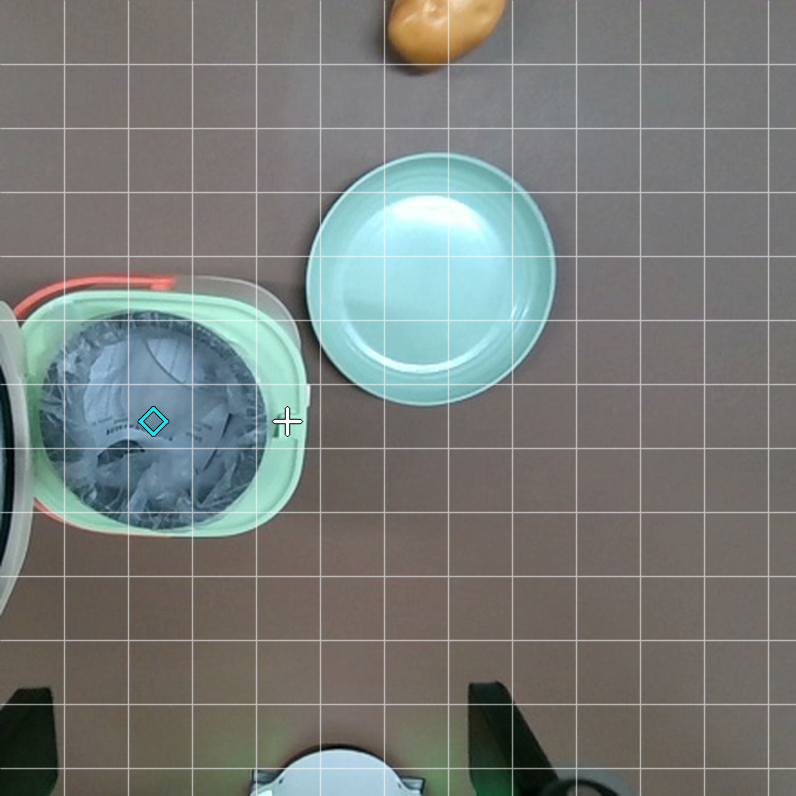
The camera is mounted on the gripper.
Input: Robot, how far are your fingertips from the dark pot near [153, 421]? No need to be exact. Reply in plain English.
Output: The dark pot near [153, 421] sits 31 cm from the gripper's fingertips.
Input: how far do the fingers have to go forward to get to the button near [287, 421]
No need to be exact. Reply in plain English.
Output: Measured along the approach axis, the fingertips are short of the button near [287, 421] by 30 cm.
